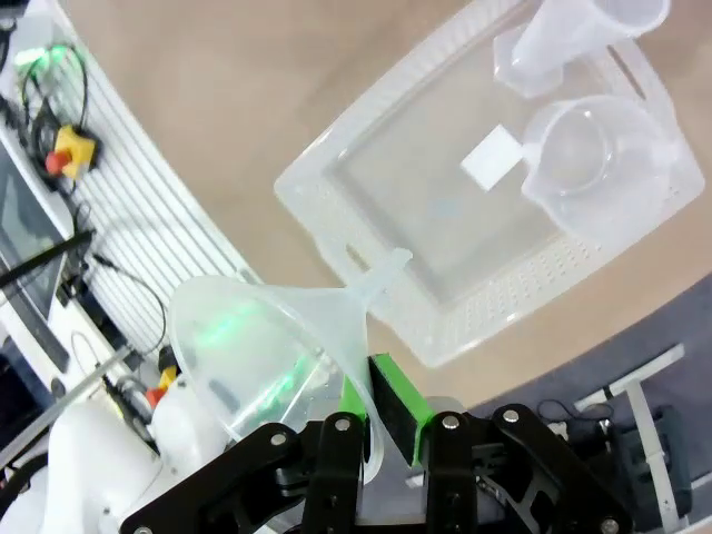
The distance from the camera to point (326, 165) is 14.5 in.
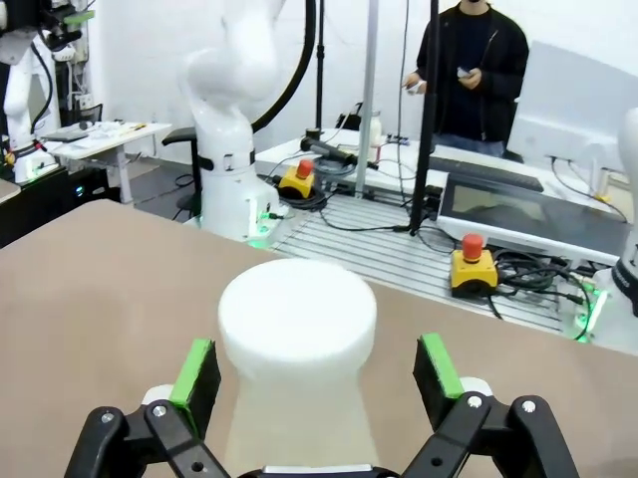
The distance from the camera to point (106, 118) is 153.2 in.
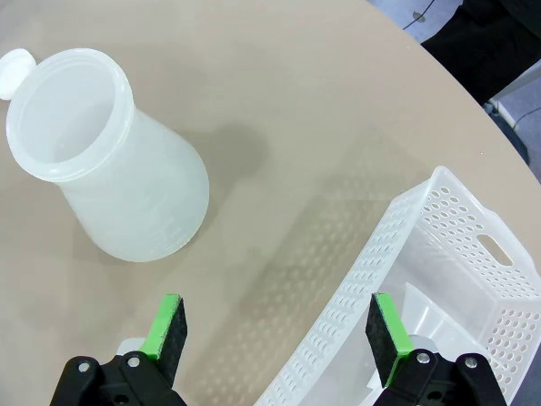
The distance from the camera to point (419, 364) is 3.3 in.
